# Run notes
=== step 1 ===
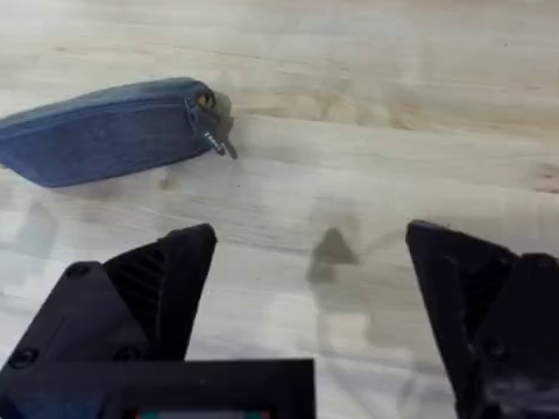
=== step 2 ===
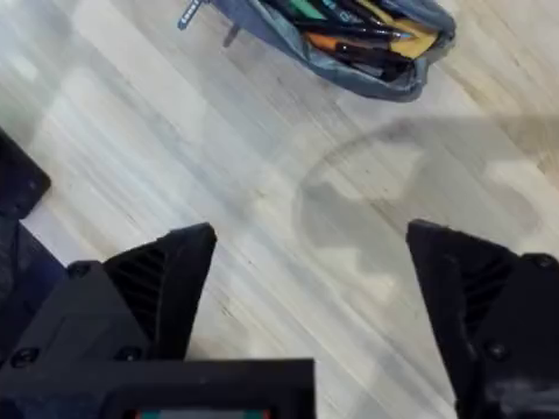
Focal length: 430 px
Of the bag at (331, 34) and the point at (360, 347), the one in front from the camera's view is the bag at (331, 34).
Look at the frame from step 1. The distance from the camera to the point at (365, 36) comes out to 42 centimetres.
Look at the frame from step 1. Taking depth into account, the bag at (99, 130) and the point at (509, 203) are 38 centimetres apart.
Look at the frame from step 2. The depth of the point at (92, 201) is 50 centimetres.
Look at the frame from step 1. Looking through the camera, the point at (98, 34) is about 50 centimetres away.
